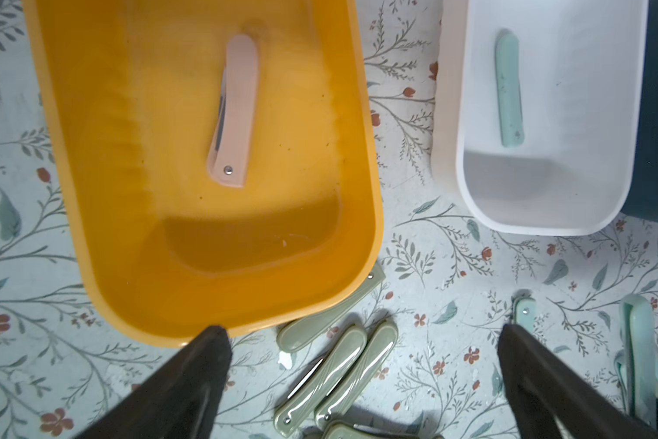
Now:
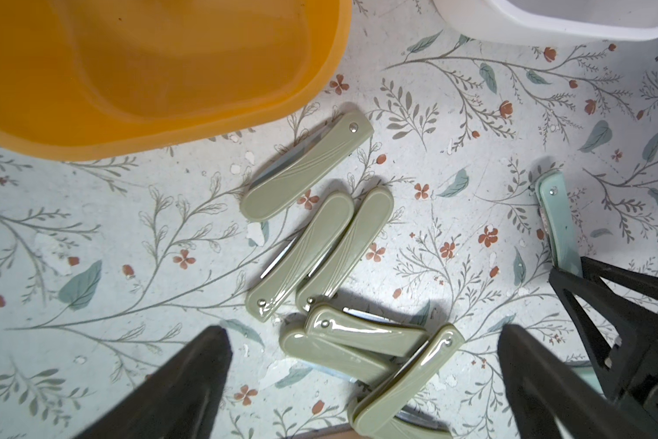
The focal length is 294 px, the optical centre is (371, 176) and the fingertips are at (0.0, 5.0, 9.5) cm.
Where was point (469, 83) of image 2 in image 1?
[459, 235]
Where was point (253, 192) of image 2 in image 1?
[289, 329]
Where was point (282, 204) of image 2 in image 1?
[310, 339]
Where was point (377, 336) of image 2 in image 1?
out of view
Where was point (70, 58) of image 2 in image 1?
[161, 231]
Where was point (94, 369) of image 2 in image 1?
out of view
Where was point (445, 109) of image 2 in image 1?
[440, 255]
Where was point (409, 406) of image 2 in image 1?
out of view
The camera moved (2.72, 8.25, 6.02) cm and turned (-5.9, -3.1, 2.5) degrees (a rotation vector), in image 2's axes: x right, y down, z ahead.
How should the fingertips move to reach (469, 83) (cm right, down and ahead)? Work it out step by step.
Same point in image 1: (459, 235)
Lens distortion: small, but non-square pixels can throw off triangulation
Depth ≈ 21.1 cm
Right of the camera ≈ 7.1 cm
Down from the camera ≈ -6.3 cm
Offset = (right, down, depth) − fingertips = (7.1, -6.3, 21.1) − (0.0, 5.0, 9.5) = (7.1, -11.3, 11.6) cm
Between the fingers? no
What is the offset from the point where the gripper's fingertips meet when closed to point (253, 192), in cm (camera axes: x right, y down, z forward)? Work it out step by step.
Same point in image 1: (289, 329)
Lens distortion: small, but non-square pixels can throw off triangulation
Depth ≈ 18.9 cm
Right of the camera = (x − centre x) × depth / focal length = (253 − 371) × 18.9 / 294 = -7.6 cm
Down from the camera = (y − centre y) × depth / focal length = (192 − 176) × 18.9 / 294 = 1.0 cm
Offset = (right, down, depth) − fingertips = (-7.6, 1.0, 18.9) − (0.0, 5.0, 9.5) = (-7.6, -4.0, 9.4) cm
Between the fingers? no
